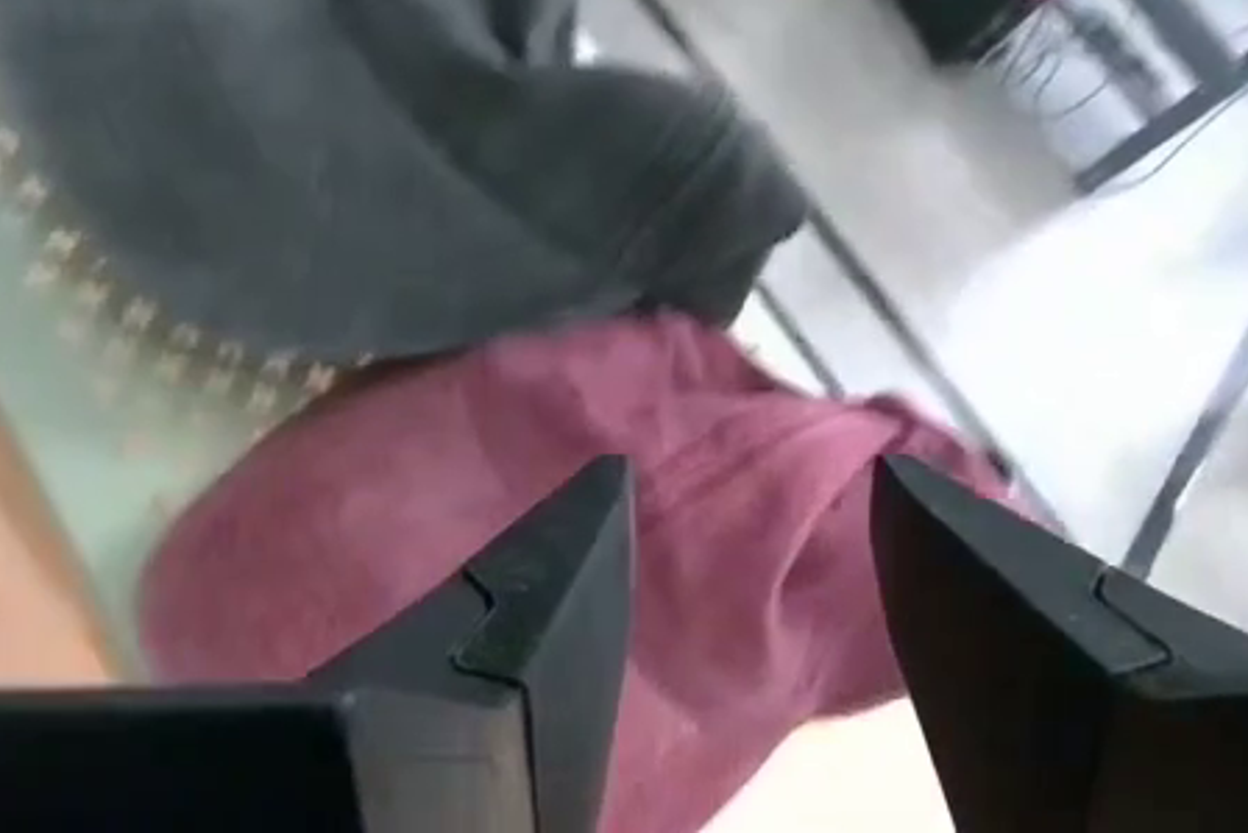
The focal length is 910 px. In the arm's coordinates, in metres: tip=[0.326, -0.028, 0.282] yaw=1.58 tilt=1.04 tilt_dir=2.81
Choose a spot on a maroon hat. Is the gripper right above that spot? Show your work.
Maroon hat: at (394, 480)
Going straight down, the gripper lands at: (424, 704)
Offset right in the picture ≈ -0.023 m
Offset up in the picture ≈ 0.040 m
Picture right, in the arm's axes = (cos(yaw), sin(yaw)) = (cos(1.58), sin(1.58)) = (-0.009, 1.000)
Picture up, in the arm's axes = (-sin(yaw), cos(yaw)) = (-1.000, -0.009)
Move = offset right × picture right + offset up × picture up = -0.023 × (-0.009, 1.000) + 0.040 × (-1.000, -0.009) = (-0.040, -0.023) m
Goal = tip + move = (0.326, -0.028) + (-0.040, -0.023) = (0.286, -0.051) m
Length of the move = √((-0.040)² + (-0.023)²) = 0.046 m
Lined up (within 0.02 m)? 0.046 ≥ 0.02, so no
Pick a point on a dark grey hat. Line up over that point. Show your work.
Dark grey hat: at (344, 165)
Going straight down, the gripper lands at: (424, 704)
Offset right in the picture ≈ -0.051 m
Offset up in the picture ≈ 0.110 m
Picture right, in the arm's axes = (cos(yaw), sin(yaw)) = (cos(1.58), sin(1.58)) = (-0.009, 1.000)
Picture up, in the arm's axes = (-sin(yaw), cos(yaw)) = (-1.000, -0.009)
Move = offset right × picture right + offset up × picture up = -0.051 × (-0.009, 1.000) + 0.110 × (-1.000, -0.009) = (-0.110, -0.052) m
Goal = tip + move = (0.326, -0.028) + (-0.110, -0.052) = (0.216, -0.080) m
Length of the move = √((-0.110)² + (-0.052)²) = 0.122 m
Lined up to begin with (within 0.02 m)? 0.122 ≥ 0.02, so no
